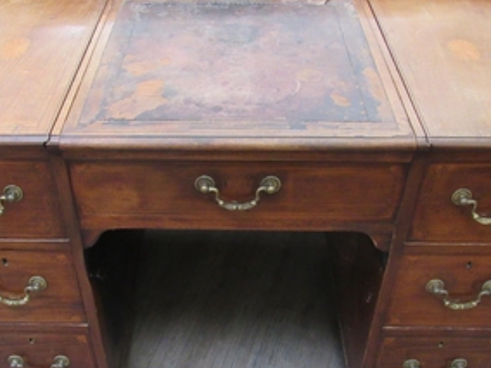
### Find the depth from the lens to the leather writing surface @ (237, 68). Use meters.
Around 1.21 metres.

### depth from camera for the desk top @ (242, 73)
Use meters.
The depth is 1.20 metres.

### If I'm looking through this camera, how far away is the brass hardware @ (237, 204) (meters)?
Approximately 1.15 metres.

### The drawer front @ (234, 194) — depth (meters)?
Roughly 1.15 metres from the viewpoint.

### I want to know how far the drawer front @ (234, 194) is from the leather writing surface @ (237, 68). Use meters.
About 0.22 metres, straight-line.

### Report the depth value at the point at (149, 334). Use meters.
The depth is 1.77 metres.

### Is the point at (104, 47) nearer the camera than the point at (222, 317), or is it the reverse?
Should be the point at (104, 47).

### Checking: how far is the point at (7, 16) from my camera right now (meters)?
1.36 metres or so.

